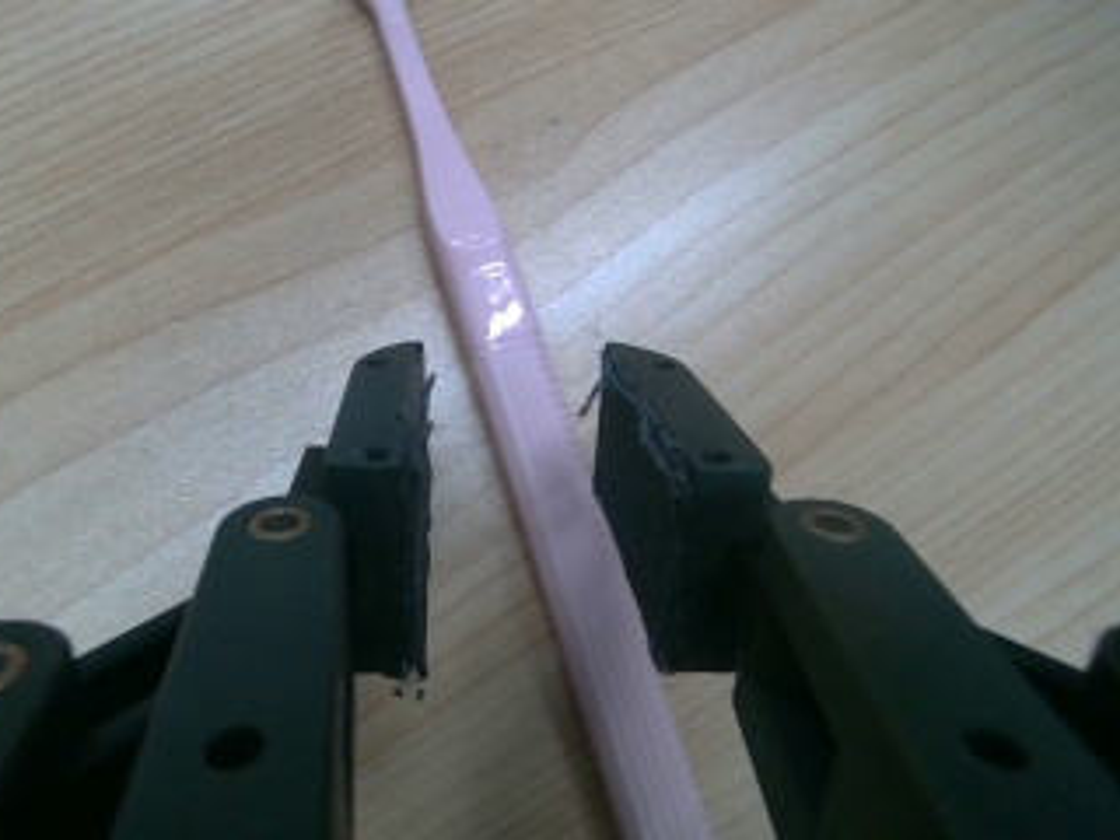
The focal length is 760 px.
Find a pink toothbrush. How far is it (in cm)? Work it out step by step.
Location: (519, 404)
Edges: (492, 434), (566, 410)
Span in pixels = √((566 − 492)² + (434 − 410)²) = 78 px
Physical span ≈ 1.3 cm
Distance = focal length × physical span ÷ span in pixels = 760 × 1.3 ÷ 78 = 12.7 cm
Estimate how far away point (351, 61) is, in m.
0.139
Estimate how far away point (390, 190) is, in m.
0.134
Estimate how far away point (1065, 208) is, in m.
0.147
